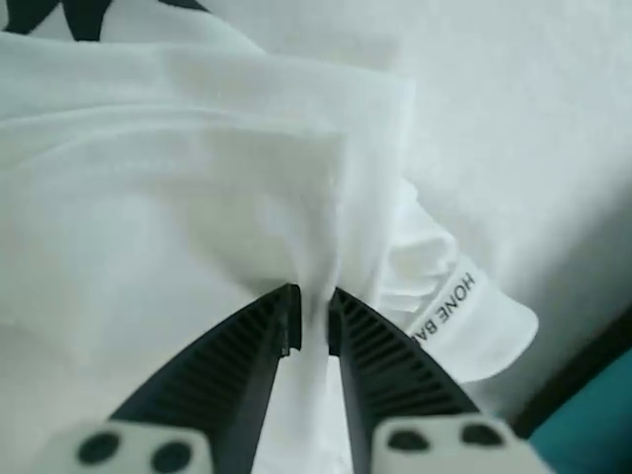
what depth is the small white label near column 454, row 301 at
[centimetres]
12.7 cm

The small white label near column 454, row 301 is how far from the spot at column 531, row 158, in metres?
0.050 m

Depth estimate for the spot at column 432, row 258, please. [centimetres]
12.9 cm

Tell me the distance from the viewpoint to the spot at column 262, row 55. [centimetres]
12.0 cm

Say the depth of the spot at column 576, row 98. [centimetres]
12.9 cm

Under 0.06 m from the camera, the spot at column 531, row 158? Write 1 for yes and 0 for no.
0

